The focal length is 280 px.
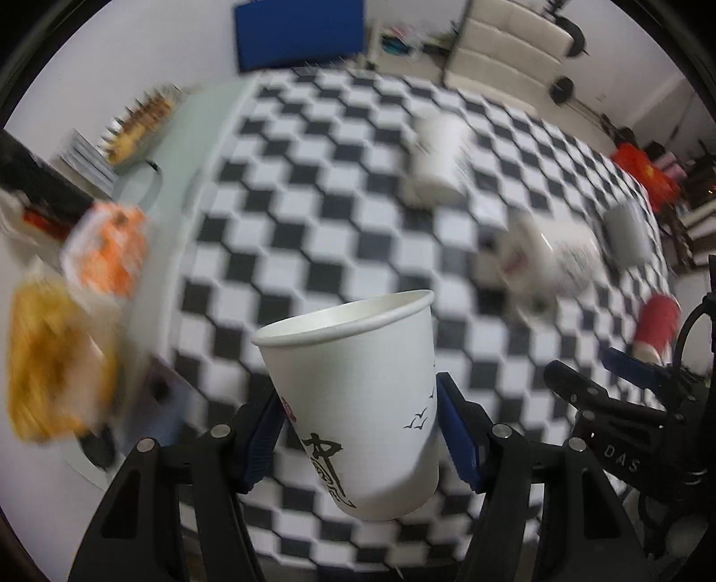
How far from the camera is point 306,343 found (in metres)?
0.07

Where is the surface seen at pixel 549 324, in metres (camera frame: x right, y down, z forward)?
(0.238, 0.026, 0.285)

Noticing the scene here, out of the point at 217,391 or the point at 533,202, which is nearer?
the point at 217,391

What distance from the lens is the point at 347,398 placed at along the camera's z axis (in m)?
0.07

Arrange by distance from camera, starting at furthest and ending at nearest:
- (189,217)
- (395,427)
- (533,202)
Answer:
(533,202)
(189,217)
(395,427)

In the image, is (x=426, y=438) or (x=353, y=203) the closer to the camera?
(x=426, y=438)

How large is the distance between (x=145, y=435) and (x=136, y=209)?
268 millimetres

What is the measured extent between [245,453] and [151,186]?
401 millimetres

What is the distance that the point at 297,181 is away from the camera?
291 mm

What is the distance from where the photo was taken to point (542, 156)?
325 millimetres

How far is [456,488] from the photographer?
0.25m

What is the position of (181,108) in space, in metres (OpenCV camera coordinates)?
(-0.307, -0.337, 0.309)

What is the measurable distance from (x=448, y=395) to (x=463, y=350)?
0.632ft

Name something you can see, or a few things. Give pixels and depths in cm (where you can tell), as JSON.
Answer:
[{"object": "white paper cup", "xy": [358, 399], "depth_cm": 7.4}, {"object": "checkered table", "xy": [313, 233], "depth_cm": 28.3}, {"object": "plate", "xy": [138, 125]}]

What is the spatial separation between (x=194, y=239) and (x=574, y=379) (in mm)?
369

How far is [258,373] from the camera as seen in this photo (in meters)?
0.26

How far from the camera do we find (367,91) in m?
0.32

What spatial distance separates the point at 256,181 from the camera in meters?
0.29
